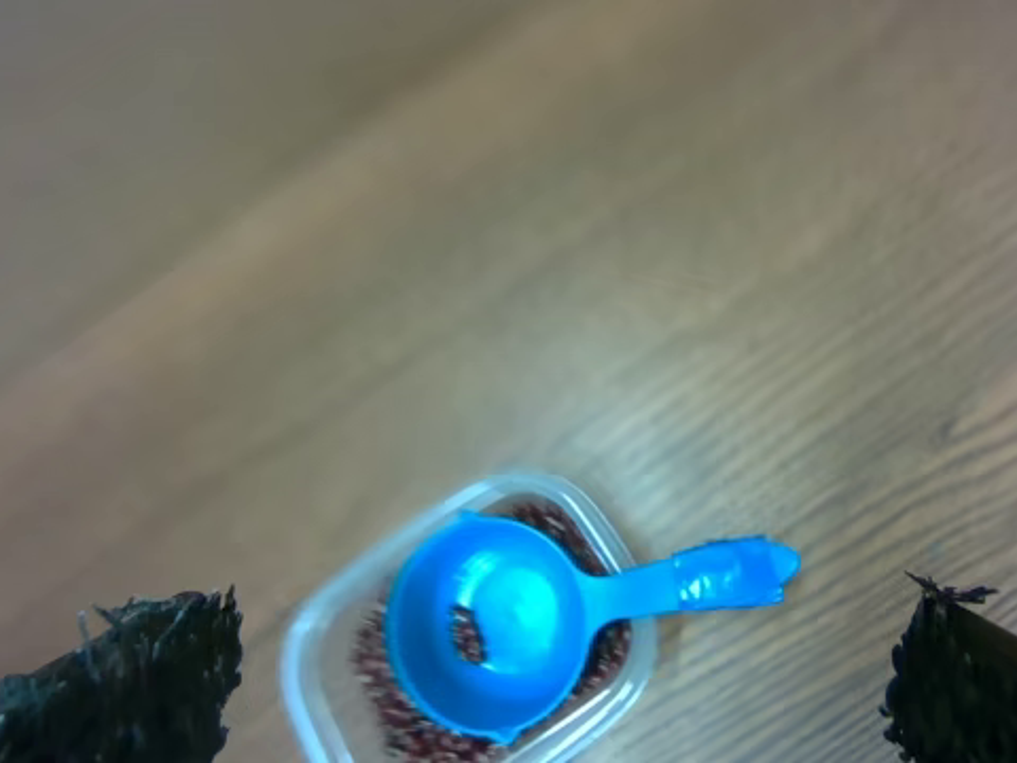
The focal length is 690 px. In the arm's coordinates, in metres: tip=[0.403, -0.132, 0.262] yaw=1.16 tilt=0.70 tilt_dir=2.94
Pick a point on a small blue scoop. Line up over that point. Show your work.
Small blue scoop: at (488, 564)
Spot straight below the gripper: (658, 583)
Error right in the picture ≈ -0.084 m
Error up in the picture ≈ 0.006 m
Picture right, in the arm's axes = (cos(yaw), sin(yaw)) = (cos(1.16), sin(1.16)) = (0.399, 0.917)
Picture up, in the arm's axes = (-sin(yaw), cos(yaw)) = (-0.917, 0.399)
Move = error right × picture right + error up × picture up = -0.084 × (0.399, 0.917) + 0.006 × (-0.917, 0.399) = (-0.039, -0.075) m
Goal = tip + move = (0.403, -0.132) + (-0.039, -0.075) = (0.364, -0.207) m
Length of the move = √((-0.039)² + (-0.075)²) = 0.085 m
Lined up before moving (within 0.02 m)? 0.085 ≥ 0.02, so no
